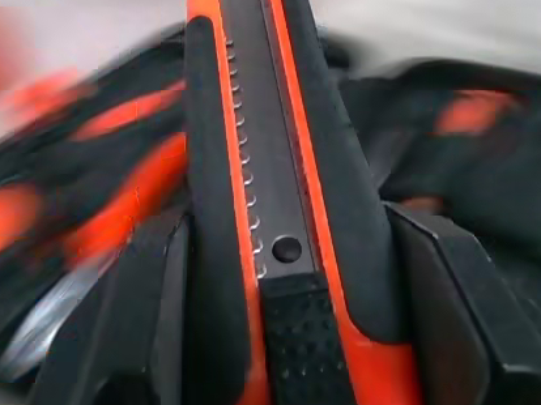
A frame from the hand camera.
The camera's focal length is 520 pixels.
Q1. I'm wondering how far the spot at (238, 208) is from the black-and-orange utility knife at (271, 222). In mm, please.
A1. That's roughly 7 millimeters.

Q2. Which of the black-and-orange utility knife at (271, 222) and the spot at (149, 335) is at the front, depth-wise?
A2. The spot at (149, 335) is closer to the camera.

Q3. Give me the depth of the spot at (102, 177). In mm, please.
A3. It's roughly 224 millimeters from the lens.

